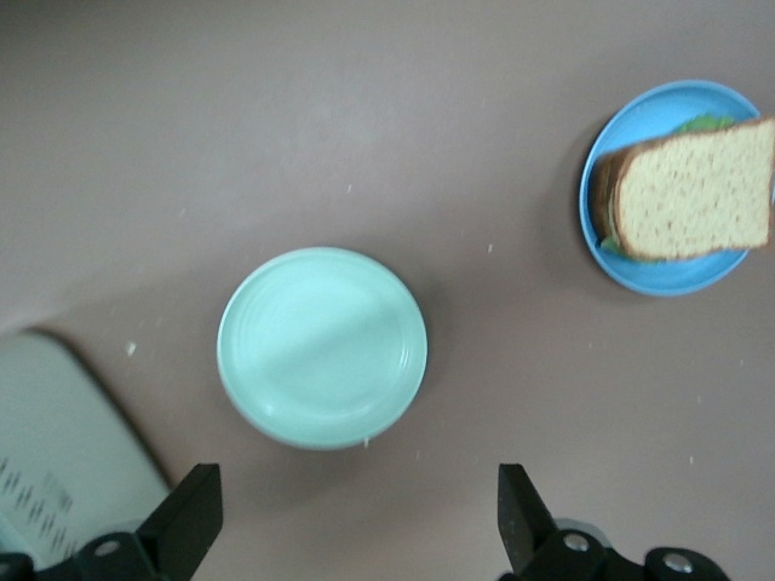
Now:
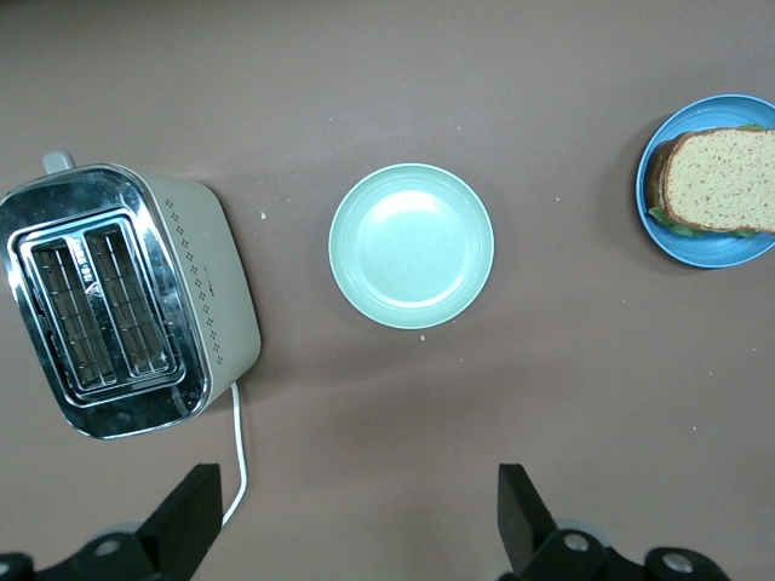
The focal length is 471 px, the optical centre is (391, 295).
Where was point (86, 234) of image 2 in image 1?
out of view
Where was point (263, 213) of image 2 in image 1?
[130, 346]
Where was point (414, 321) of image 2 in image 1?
[352, 430]
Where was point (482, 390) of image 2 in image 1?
[449, 480]
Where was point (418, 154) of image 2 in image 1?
[306, 231]
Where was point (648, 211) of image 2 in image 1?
[600, 242]
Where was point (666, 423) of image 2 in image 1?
[660, 462]
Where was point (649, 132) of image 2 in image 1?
[586, 142]
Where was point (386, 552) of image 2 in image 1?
out of view
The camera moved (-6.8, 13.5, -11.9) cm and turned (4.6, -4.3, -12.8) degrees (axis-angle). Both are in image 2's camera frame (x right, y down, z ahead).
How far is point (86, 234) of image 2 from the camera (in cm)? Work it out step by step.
Match in image 1: out of view, so can't triangulate
Estimated depth ~ 41.3 cm
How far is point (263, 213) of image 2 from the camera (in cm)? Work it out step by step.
Match in image 1: (130, 346)
Lens distortion: small
Corrected for the turn = (130, 346) rotated by (-4.6, 4.3, 12.8) degrees = (164, 328)
Parallax in y = 328 - 213 = 115 px
Pixels from centre = 328 - 295 = 33 px
Depth = (focal length * move down - pixels from centre * move ahead) / parallax = (471 * 13.5 - 33 * (-11.9)) / 115 = (6358.5 - (-392.7)) / 115 = 6751.2 / 115 = 58.7 cm
